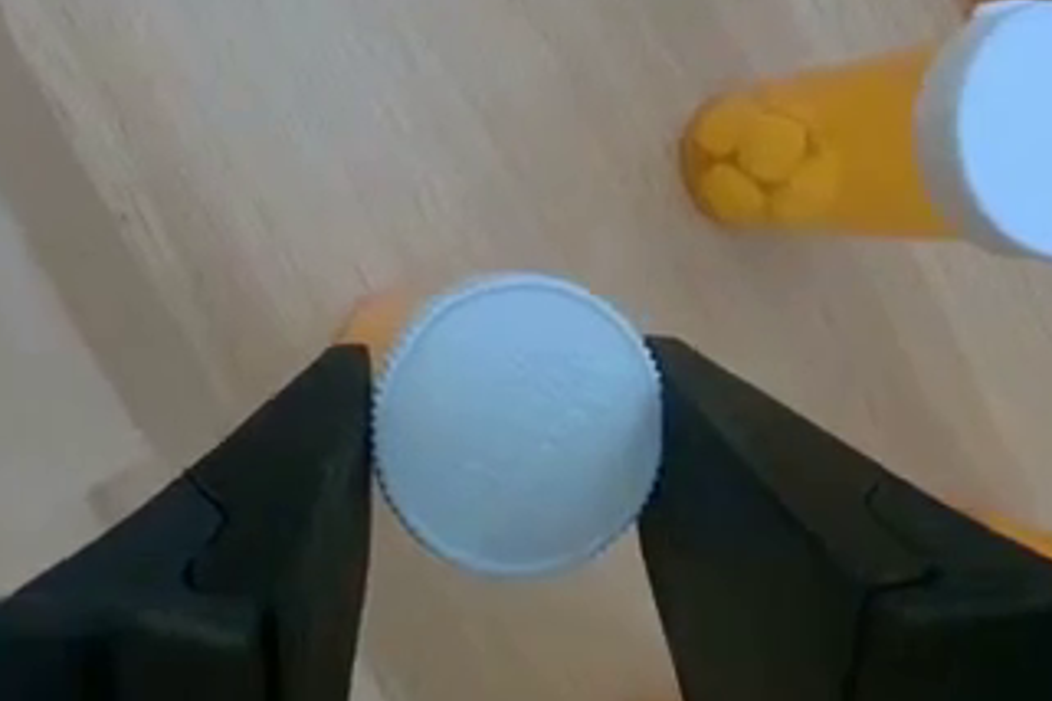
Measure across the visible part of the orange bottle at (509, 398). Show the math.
Physical size ≈ 2.7 cm
Edges: (479, 276), (553, 571)
Size in the image = √((553 - 479)² + (571 - 276)²) = 304 px
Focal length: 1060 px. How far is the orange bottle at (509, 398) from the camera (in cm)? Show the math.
Distance = focal length · physical size / size in the image = 1060 · 2.7 / 304 = 9.4 cm
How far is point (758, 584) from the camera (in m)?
0.073
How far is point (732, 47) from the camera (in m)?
0.164
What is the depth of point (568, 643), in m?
0.159
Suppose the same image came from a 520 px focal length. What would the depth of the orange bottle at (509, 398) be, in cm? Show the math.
Distance = focal length · physical size / size in the image = 520 · 2.7 / 304 = 4.6 cm
